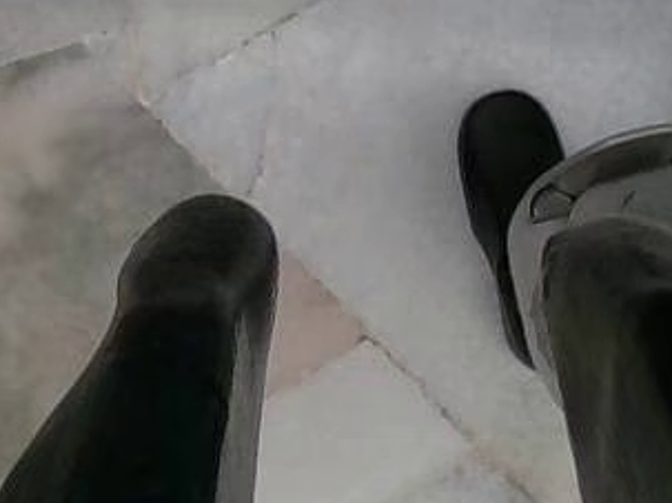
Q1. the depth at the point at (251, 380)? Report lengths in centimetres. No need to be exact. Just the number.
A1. 9

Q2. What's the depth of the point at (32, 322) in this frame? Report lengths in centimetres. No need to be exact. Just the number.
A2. 66

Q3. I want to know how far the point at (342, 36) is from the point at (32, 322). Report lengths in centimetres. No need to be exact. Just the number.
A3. 30

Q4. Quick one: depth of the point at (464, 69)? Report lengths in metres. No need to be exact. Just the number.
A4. 0.60

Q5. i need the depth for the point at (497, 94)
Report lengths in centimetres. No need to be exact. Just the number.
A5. 60

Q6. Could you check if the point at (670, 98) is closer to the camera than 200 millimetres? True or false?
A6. false

